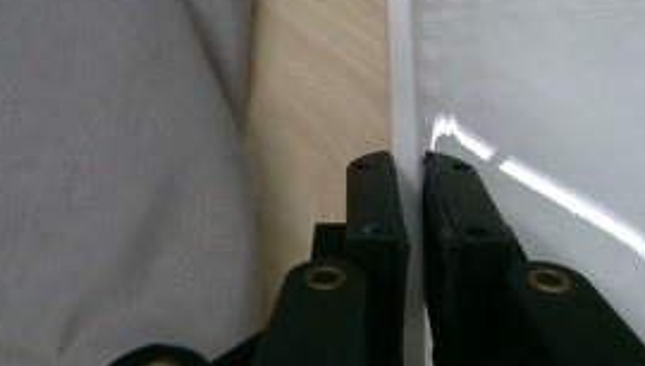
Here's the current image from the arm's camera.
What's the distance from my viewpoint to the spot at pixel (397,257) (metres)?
About 0.074 metres.
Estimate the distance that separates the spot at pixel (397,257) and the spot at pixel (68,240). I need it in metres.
About 0.111 metres.
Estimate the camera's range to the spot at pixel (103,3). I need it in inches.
About 6.7 inches.
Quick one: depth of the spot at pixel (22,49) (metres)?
About 0.167 metres.
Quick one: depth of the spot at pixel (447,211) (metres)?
About 0.080 metres.
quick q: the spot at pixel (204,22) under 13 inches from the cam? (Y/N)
Y.
